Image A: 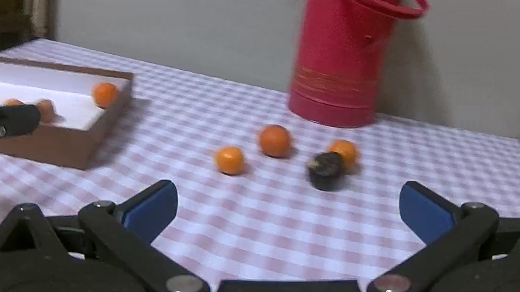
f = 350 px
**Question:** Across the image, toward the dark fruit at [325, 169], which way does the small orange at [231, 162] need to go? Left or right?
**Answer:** right

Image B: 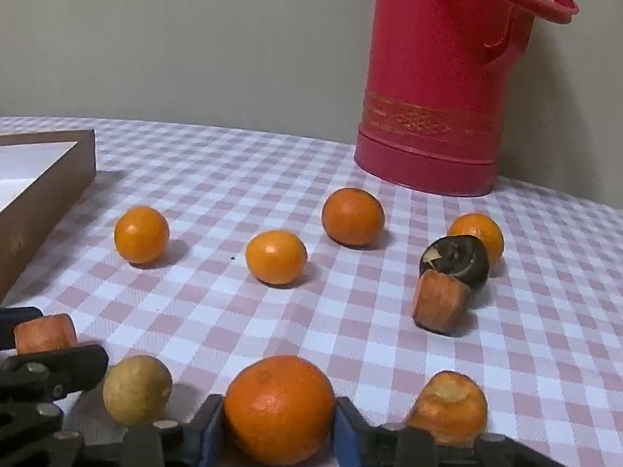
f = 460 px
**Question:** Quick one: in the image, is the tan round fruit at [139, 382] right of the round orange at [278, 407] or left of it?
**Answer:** left

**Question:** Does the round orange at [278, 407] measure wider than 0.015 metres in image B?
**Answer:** yes

